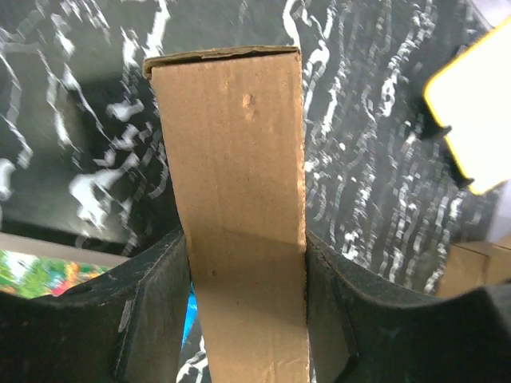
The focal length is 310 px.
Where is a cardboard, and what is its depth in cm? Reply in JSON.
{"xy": [229, 101], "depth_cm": 10.7}
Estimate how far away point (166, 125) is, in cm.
11.1
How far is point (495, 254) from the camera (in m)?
0.540
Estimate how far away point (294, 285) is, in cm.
13.1
